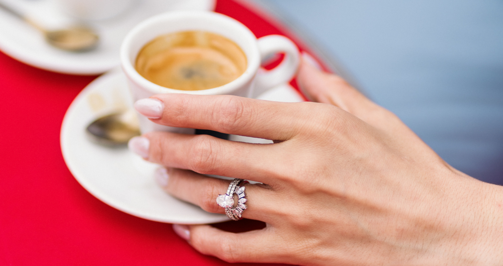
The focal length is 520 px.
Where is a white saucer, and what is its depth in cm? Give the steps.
Pixel: (124, 165)
Endpoints: (62, 137), (269, 141)
Span in pixels = sqrt((269 - 62)^2 + (141 - 137)^2) = 207 px
Real span ≈ 10.6 cm
Depth = focal length * real span / span in pixels = 520 * 10.6 / 207 = 26.6 cm
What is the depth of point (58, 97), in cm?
30.6
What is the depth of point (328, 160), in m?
0.231
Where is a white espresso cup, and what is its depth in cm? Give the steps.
Pixel: (220, 27)
Endpoints: (120, 59), (297, 56)
Span in pixels = sqrt((297 - 120)^2 + (59 - 56)^2) = 177 px
Real span ≈ 8.9 cm
Depth = focal length * real span / span in pixels = 520 * 8.9 / 177 = 26.1 cm
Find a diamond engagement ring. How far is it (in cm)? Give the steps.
Pixel: (230, 199)
Endpoints: (230, 218), (238, 178)
Span in pixels = sqrt((238 - 230)^2 + (218 - 178)^2) = 41 px
Real span ≈ 1.8 cm
Depth = focal length * real span / span in pixels = 520 * 1.8 / 41 = 22.8 cm
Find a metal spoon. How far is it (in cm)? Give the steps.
Pixel: (114, 128)
Endpoints: (88, 135), (137, 122)
Span in pixels = sqrt((137 - 88)^2 + (135 - 122)^2) = 51 px
Real span ≈ 2.8 cm
Depth = focal length * real span / span in pixels = 520 * 2.8 / 51 = 28.5 cm
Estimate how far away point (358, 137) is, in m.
0.238
